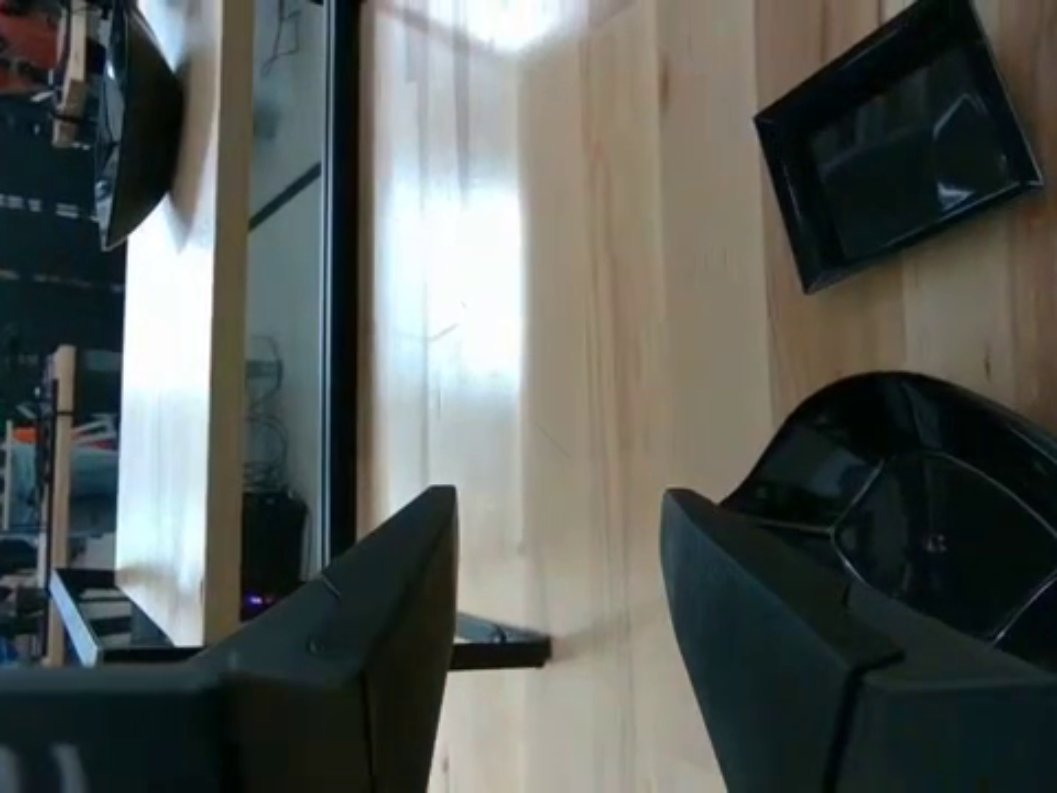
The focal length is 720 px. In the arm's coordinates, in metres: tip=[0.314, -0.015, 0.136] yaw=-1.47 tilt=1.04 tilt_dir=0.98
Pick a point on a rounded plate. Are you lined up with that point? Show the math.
Rounded plate: pixel (941, 525)
Spot straight below the gripper: (947, 544)
Offset right in the picture ≈ 0.000 m
Offset up in the picture ≈ 0.005 m
Picture right, in the arm's axes = (cos(yaw), sin(yaw)) = (cos(-1.47), sin(-1.47)) = (0.101, -0.995)
Picture up, in the arm's axes = (-sin(yaw), cos(yaw)) = (0.995, 0.101)
Move = offset right · picture right + offset up · picture up = 0.000 · (0.101, -0.995) + 0.005 · (0.995, 0.101) = (0.005, 0.001) m
Goal = tip + move = (0.314, -0.015) + (0.005, 0.001) = (0.319, -0.014) m
Distance to move = √(0.005² + 0.001²) = 0.005 m
Lined up (within 0.02 m)? 0.005 < 0.02, so yes
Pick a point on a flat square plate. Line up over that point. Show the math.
Flat square plate: pixel (884, 135)
Spot straight below the gripper: (947, 544)
Offset right in the picture ≈ 0.005 m (measured in the arm's xy plane; from this camera angle, the point appears left of the landing spot)
Offset up in the picture ≈ 0.115 m
Picture right, in the arm's axes = (cos(yaw), sin(yaw)) = (cos(-1.47), sin(-1.47)) = (0.101, -0.995)
Picture up, in the arm's axes = (-sin(yaw), cos(yaw)) = (0.995, 0.101)
Move = offset right · picture right + offset up · picture up = 0.005 · (0.101, -0.995) + 0.115 · (0.995, 0.101) = (0.115, 0.007) m
Goal = tip + move = (0.314, -0.015) + (0.115, 0.007) = (0.429, -0.008) m
Distance to move = √(0.115² + 0.007²) = 0.115 m
Already lined up (within 0.02 m)? 0.115 ≥ 0.02, so no
